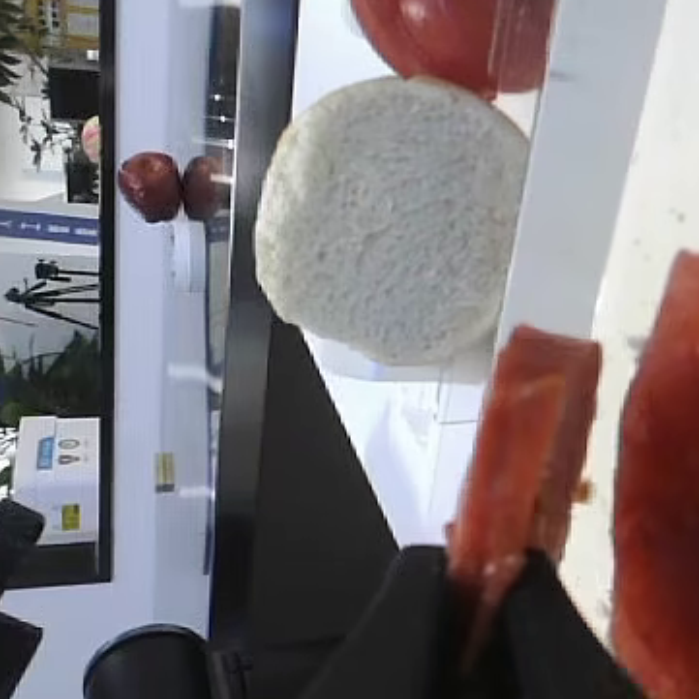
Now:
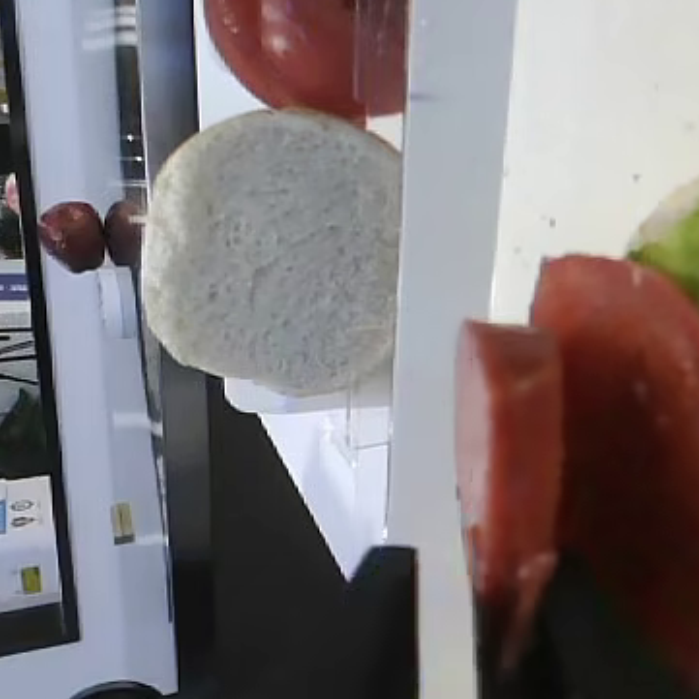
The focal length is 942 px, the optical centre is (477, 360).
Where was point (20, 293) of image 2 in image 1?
[85, 237]
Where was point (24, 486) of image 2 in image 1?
[73, 426]
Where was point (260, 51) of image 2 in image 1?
[398, 17]
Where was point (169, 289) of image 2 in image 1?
[282, 245]
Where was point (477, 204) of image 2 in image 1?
[600, 191]
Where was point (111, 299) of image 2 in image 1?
[182, 252]
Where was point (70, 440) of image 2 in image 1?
[124, 386]
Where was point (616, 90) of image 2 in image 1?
out of view
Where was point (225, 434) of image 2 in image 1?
[282, 397]
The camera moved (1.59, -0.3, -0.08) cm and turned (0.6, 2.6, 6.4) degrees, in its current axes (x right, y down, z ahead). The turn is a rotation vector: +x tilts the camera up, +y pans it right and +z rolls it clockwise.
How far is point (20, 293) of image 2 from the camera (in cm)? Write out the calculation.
In image 1: (85, 237)
Lens distortion: small
With the camera's turn undone = (85, 237) rotated by (-0.6, -2.6, -6.4) degrees = (23, 292)
Disparity in x = 23 − 20 = 3 px, too small to triangulate
Estimated depth ≈ 502.8 cm
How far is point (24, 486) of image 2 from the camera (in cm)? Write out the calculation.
In image 1: (73, 426)
Lens distortion: small
With the camera's turn undone = (73, 426) rotated by (-0.6, -2.6, -6.4) degrees = (32, 485)
Disparity in x = 32 − 24 = 8 px, too small to triangulate
Estimated depth ≈ 207.9 cm
